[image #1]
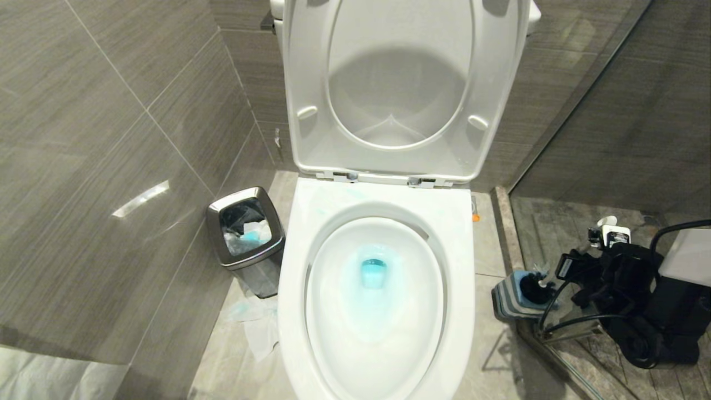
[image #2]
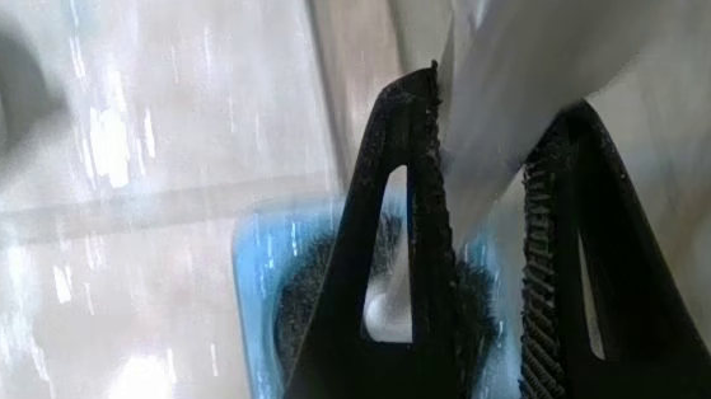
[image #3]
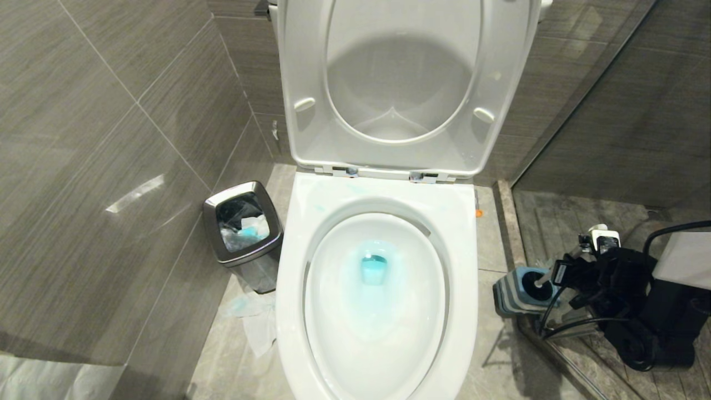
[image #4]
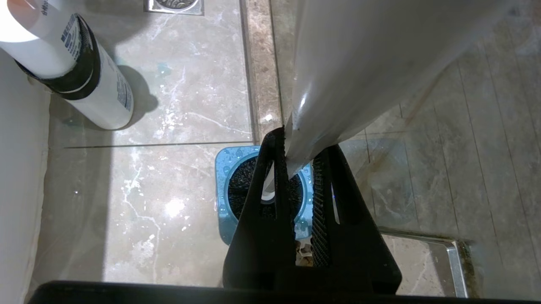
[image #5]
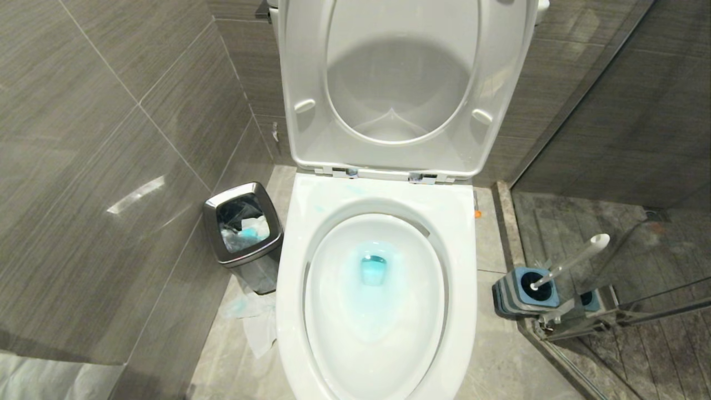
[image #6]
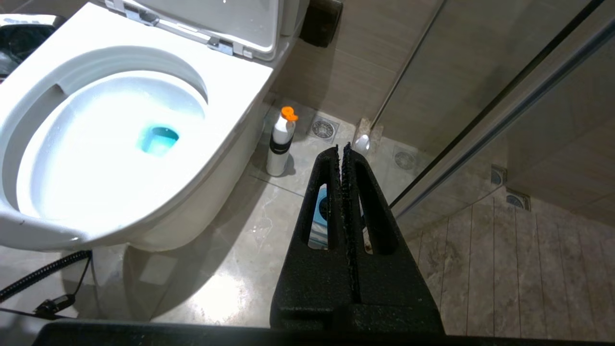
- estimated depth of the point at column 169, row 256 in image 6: 81.7 centimetres
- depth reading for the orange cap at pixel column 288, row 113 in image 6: 79.3 centimetres
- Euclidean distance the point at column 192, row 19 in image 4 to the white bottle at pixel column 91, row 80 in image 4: 26.4 centimetres
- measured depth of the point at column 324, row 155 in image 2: 50.6 centimetres
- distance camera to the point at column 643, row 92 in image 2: 52.3 centimetres
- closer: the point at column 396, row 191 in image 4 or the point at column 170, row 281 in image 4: the point at column 170, row 281 in image 4
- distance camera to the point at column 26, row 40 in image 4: 20.9 centimetres
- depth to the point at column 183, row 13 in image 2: 51.3 centimetres
